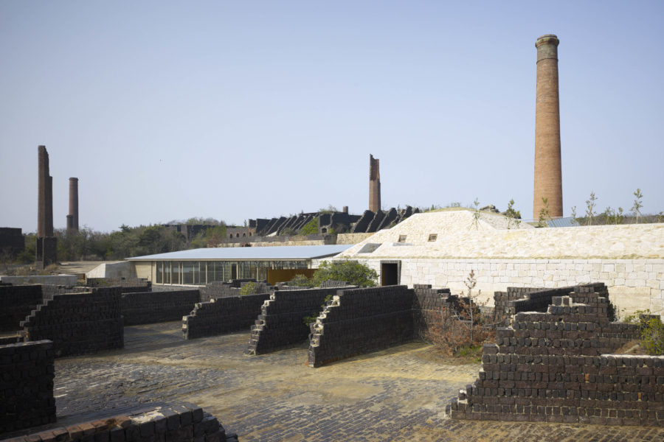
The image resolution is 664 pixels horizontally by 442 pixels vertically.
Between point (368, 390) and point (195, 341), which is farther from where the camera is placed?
point (195, 341)

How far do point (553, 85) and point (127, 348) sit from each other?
3360cm

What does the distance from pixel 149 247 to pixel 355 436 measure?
6438 cm

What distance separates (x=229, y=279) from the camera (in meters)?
31.7

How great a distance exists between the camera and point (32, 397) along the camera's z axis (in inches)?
302

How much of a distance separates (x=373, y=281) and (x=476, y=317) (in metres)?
9.49

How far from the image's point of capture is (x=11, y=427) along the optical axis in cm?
747

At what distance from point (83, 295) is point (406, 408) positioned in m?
10.5

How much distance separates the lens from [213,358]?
12.6 meters

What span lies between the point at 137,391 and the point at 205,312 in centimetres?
648

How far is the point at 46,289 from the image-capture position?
18.9 metres

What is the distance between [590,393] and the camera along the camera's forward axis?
726 centimetres

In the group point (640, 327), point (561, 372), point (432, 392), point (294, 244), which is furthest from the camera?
point (294, 244)

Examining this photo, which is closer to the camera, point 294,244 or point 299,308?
point 299,308

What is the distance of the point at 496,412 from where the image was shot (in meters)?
7.49

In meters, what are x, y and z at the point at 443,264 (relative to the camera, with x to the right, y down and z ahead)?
(5.62, 2.18, 22.16)

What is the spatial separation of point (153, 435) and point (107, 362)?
29.7 feet

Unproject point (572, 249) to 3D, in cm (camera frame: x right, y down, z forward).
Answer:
(1072, 126, 1948)

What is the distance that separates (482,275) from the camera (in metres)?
20.7

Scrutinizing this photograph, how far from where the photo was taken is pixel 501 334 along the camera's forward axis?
25.5 feet

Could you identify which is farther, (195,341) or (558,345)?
(195,341)

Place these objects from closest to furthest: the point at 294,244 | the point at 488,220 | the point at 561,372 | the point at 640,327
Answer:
1. the point at 561,372
2. the point at 640,327
3. the point at 488,220
4. the point at 294,244

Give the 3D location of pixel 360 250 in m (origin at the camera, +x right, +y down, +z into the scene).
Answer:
(1.86, 1.96, 28.69)
